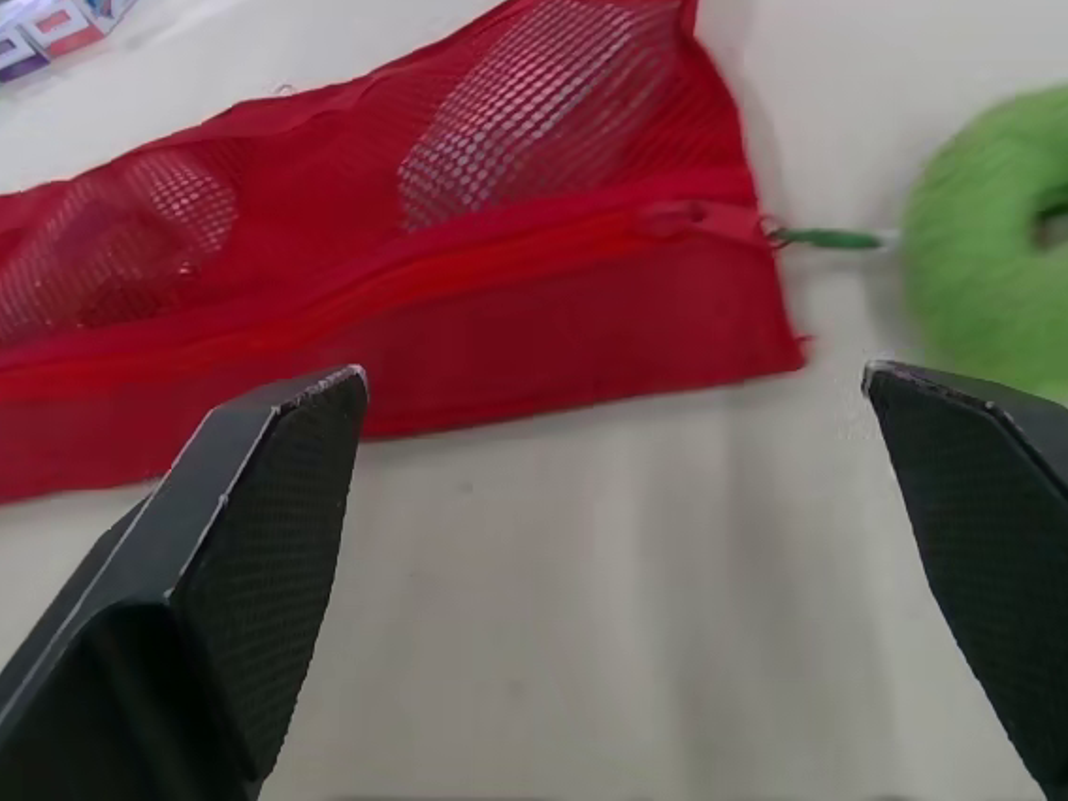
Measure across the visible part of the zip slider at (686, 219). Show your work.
True size ≈ 2.7 cm
Opposite edges: (639, 215), (763, 226)
Size in pixels = √((763 − 639)² + (226 − 215)²) = 124 px
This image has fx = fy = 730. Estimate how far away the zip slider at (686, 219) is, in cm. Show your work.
Depth = focal length × true size / size in pixels = 730 × 2.7 / 124 = 15.9 cm
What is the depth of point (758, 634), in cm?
12.1
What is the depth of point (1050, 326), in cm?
12.3
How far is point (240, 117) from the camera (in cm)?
29.6
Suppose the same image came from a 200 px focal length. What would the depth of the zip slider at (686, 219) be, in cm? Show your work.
Depth = focal length × true size / size in pixels = 200 × 2.7 / 124 = 4.4 cm
